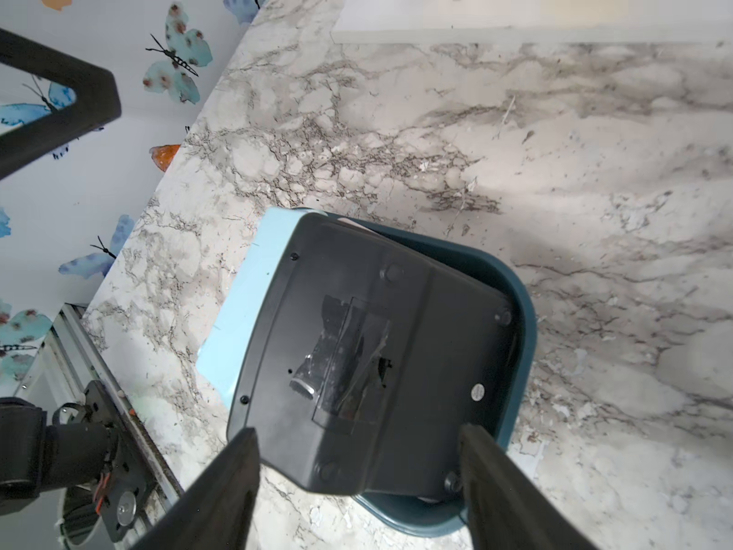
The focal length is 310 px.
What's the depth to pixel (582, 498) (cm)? 20.0
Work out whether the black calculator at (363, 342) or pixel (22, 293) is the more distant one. pixel (22, 293)
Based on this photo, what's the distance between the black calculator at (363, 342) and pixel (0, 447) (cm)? 37.3
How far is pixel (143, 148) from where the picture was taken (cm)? 54.8
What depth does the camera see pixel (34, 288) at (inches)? 19.4
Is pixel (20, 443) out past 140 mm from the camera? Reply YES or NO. YES
